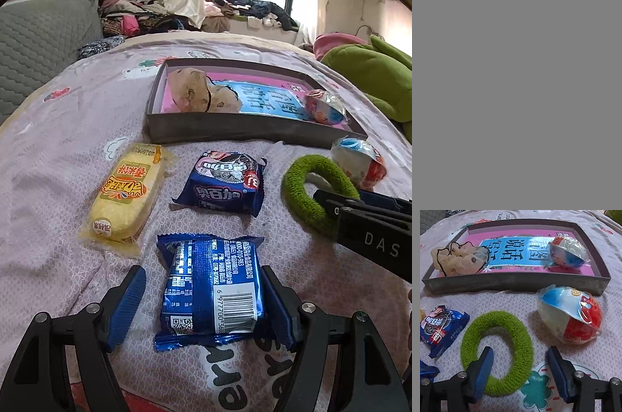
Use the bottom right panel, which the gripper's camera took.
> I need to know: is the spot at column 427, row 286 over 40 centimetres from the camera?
no
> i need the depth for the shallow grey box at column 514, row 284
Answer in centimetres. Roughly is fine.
17 centimetres
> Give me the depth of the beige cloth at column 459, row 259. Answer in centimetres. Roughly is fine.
16 centimetres
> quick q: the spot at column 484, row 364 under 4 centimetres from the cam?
no
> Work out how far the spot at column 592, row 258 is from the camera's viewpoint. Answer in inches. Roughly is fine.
8 inches
